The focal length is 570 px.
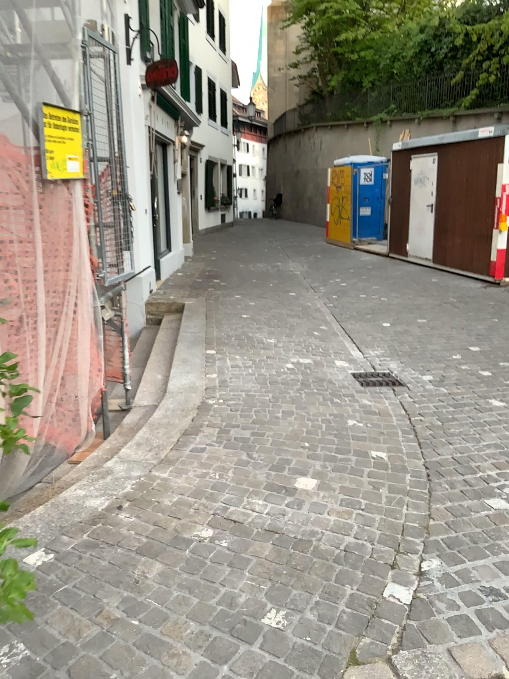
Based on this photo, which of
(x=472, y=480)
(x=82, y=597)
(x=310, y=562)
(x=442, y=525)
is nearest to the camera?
(x=82, y=597)

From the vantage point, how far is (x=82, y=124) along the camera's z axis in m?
3.60

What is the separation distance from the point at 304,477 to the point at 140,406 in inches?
68.9

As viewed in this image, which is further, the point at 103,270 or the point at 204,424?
the point at 103,270

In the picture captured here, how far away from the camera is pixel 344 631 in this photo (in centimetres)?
204

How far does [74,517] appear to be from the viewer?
2.68m

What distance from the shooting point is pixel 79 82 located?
3.63 metres

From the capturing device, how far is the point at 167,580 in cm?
228

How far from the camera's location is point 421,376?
4812 millimetres

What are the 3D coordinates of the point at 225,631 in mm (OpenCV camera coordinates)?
(-107, 1044, 2016)

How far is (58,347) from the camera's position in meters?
3.68

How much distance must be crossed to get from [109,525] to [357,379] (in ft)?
8.76

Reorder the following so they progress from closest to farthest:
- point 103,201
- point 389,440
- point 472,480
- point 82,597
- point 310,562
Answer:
point 82,597 → point 310,562 → point 472,480 → point 389,440 → point 103,201

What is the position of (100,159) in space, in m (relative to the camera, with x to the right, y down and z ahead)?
(-1.10, -1.26, 4.02)

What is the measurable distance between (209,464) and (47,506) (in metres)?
0.88

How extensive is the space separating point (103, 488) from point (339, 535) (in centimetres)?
124

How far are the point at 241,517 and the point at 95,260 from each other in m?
2.14

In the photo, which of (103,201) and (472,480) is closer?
(472,480)

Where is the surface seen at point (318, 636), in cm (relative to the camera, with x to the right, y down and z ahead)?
(22, 106, 201)

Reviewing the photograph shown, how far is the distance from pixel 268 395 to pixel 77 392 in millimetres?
1390

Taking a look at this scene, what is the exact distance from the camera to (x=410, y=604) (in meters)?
2.18

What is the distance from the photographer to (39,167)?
3.26m
